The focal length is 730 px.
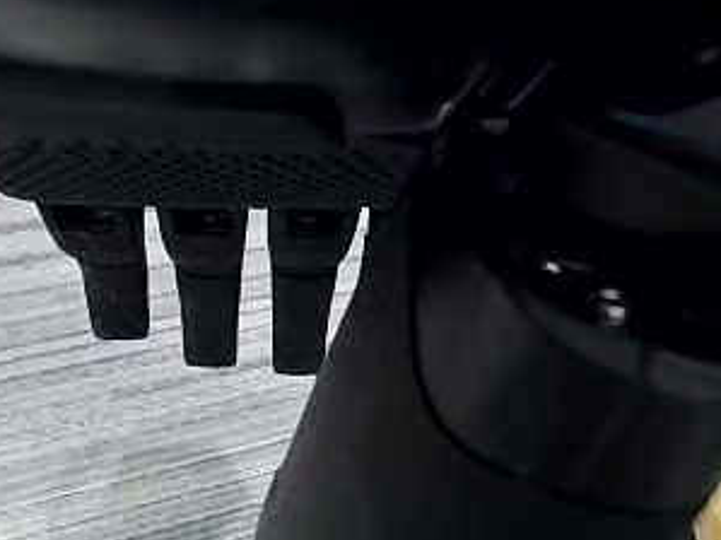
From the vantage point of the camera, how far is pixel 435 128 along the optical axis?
0.07 meters

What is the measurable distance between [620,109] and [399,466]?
1.34 inches

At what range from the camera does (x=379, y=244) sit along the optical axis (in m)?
0.07

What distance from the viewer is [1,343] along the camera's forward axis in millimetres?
538

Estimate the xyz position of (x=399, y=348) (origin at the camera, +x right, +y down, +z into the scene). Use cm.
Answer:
(0.3, 0.7, 6.3)

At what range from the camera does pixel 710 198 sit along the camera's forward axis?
0.06 meters

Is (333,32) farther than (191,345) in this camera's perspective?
No

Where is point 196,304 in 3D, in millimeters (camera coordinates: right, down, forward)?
(-44, 9, 191)

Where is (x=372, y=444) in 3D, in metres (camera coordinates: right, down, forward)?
(0.001, 0.016, 0.066)

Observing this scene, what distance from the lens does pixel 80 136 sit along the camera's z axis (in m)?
0.07

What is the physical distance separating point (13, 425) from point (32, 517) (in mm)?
70

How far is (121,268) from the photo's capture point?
16.7 centimetres

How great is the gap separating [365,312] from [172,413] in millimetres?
521

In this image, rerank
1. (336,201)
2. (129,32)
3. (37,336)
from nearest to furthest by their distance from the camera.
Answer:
1. (129,32)
2. (336,201)
3. (37,336)

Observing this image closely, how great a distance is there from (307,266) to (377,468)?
96mm

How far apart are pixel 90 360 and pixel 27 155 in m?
0.52

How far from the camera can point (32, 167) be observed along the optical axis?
0.07 m

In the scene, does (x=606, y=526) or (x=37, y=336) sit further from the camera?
(x=37, y=336)

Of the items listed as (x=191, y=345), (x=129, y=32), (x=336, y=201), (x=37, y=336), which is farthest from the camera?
(x=37, y=336)

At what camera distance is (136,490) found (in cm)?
52.9

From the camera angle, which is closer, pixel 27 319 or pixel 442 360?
pixel 442 360

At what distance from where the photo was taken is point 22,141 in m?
0.07
